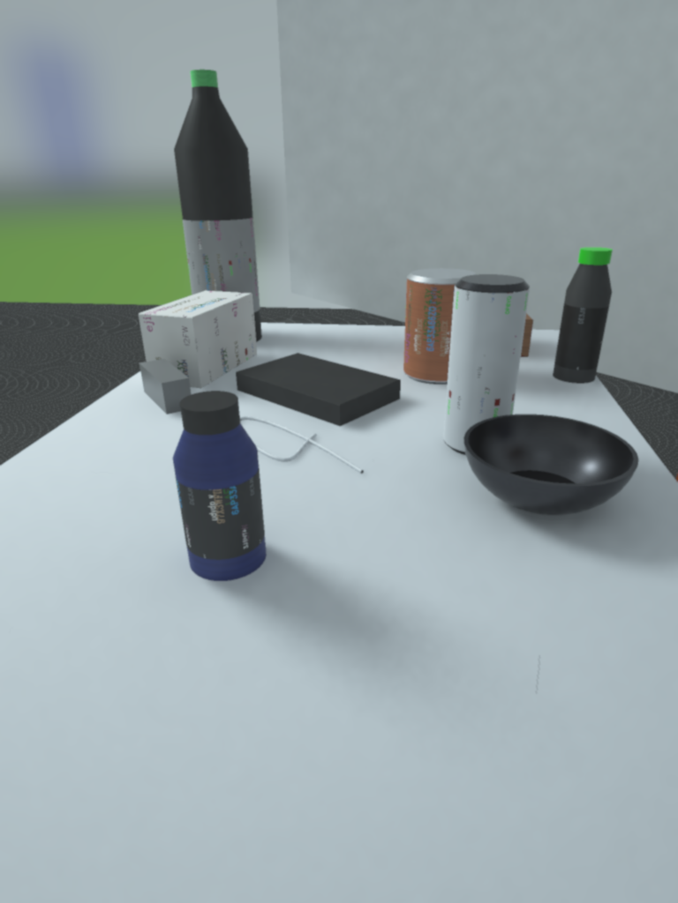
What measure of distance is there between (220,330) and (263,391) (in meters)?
0.109

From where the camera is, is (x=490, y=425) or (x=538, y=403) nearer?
(x=490, y=425)

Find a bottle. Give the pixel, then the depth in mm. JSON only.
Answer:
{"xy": [216, 197], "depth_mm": 670}

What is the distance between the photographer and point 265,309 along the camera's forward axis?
5.026 meters

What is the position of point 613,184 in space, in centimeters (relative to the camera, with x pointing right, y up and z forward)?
(145.1, 141.4, 300.9)

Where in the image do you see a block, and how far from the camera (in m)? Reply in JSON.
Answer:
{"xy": [164, 384], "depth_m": 0.531}

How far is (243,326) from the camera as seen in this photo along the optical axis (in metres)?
0.674

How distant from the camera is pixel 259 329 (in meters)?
0.773

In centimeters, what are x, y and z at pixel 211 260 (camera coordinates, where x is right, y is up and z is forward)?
(-15.7, 23.6, 70.1)

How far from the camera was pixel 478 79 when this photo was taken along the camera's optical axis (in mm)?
3454

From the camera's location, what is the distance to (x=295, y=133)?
195.75 inches

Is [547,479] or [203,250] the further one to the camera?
[203,250]

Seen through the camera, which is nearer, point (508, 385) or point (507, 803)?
point (507, 803)

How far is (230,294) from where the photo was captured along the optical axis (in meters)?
0.680

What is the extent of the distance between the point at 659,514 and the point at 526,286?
0.180m

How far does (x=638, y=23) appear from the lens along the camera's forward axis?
271.3 cm

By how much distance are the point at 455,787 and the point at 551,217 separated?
366.3 cm

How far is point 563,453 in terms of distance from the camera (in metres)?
0.422

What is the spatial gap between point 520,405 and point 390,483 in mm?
205
